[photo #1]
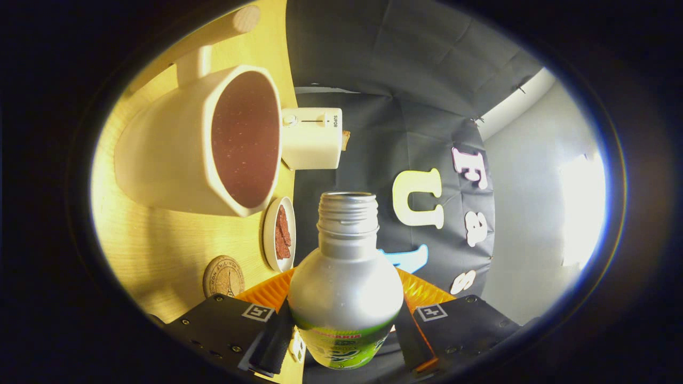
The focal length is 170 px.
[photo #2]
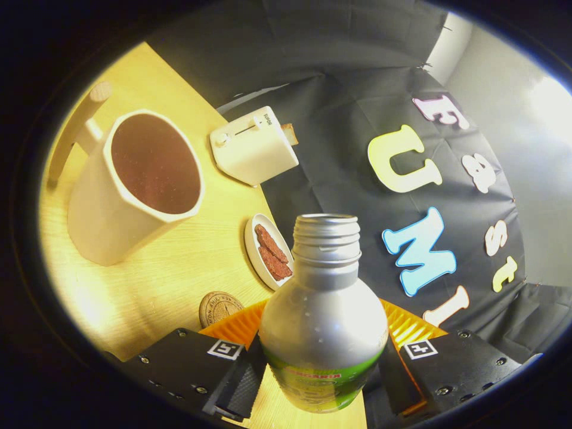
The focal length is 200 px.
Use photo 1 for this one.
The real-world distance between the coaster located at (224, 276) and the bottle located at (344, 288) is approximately 16 cm.
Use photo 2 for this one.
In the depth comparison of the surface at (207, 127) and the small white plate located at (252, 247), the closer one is the small white plate located at (252, 247).
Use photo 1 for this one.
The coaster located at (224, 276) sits 14 cm from the camera.
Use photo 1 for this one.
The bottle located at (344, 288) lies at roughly 7 cm from the camera.
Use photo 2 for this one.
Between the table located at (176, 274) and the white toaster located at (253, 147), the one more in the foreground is the table.
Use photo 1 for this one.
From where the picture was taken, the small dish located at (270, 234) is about 28 cm away.
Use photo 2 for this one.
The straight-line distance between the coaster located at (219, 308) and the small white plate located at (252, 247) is 15 cm.
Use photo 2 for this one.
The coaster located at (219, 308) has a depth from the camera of 18 cm.
